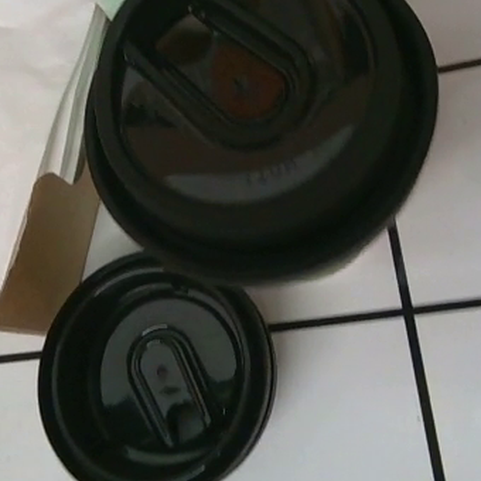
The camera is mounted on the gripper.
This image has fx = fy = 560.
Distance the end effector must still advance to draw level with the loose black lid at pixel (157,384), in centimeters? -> ~9.5cm.
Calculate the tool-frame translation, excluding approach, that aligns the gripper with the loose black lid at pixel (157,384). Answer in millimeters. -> 29mm left and 88mm down.
